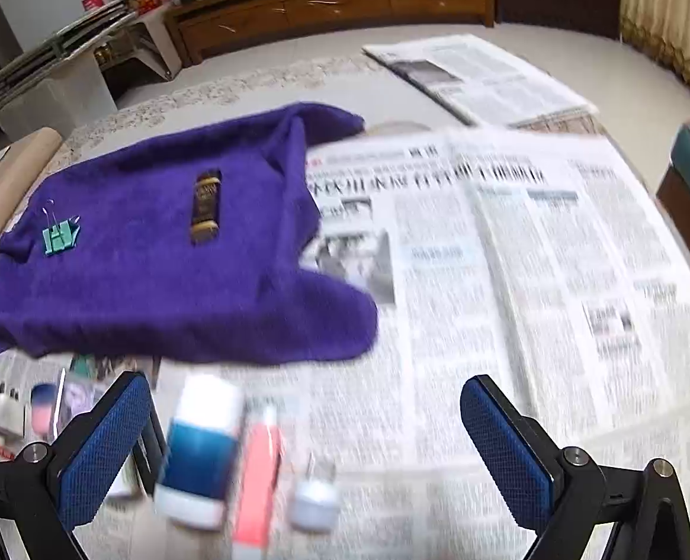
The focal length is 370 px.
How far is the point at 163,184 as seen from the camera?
0.31 meters

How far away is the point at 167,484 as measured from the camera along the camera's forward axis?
134 mm

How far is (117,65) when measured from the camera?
159.6 cm

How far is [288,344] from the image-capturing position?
0.19 metres

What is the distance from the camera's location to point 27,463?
0.05 meters

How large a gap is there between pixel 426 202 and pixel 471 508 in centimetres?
20.3

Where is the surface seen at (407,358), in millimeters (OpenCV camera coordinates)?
(35, 43, 196)

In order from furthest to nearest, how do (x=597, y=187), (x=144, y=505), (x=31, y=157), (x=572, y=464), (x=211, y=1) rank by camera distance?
(x=211, y=1), (x=31, y=157), (x=597, y=187), (x=144, y=505), (x=572, y=464)

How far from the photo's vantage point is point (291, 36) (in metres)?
1.68

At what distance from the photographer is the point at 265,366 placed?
7.94 inches

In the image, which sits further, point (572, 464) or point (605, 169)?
point (605, 169)

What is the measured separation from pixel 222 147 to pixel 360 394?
25.7cm

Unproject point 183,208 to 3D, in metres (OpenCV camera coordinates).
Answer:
(-0.138, -0.062, 0.287)

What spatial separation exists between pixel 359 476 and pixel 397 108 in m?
0.33

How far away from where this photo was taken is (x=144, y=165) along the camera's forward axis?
0.32m

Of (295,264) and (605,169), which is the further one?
(605,169)

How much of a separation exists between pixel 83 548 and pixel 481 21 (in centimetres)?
240.3

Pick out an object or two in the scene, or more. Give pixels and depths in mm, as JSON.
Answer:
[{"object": "blue-and-white eraser", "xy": [201, 451], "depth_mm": 146}, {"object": "dark brown-gold stick", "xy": [205, 206], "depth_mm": 268}, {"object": "red-and-white tube", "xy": [257, 483], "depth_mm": 153}, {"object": "purple cloth", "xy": [157, 270], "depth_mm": 249}, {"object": "white plug", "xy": [6, 412], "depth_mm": 176}, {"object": "green binder clip", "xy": [60, 236], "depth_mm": 278}]
